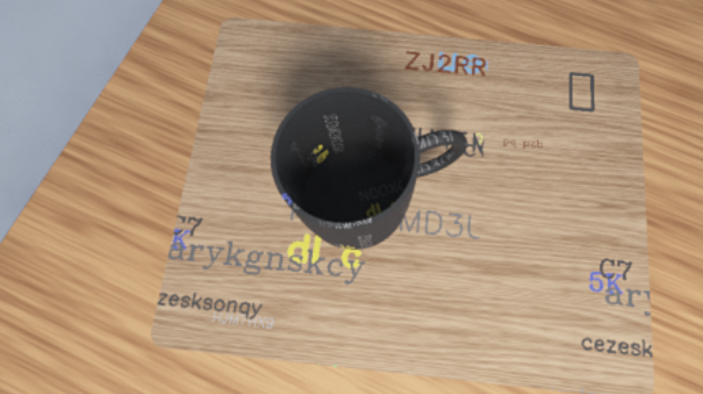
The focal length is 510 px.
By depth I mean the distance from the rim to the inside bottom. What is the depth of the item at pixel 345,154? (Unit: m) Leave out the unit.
0.094
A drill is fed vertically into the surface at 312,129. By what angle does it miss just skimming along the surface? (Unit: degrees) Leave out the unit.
1
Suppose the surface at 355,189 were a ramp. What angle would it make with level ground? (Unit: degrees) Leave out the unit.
0
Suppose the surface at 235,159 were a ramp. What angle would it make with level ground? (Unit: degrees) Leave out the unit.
0
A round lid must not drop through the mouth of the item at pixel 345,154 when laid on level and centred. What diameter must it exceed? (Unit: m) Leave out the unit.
0.081
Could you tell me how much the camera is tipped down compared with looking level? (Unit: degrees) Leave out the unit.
75
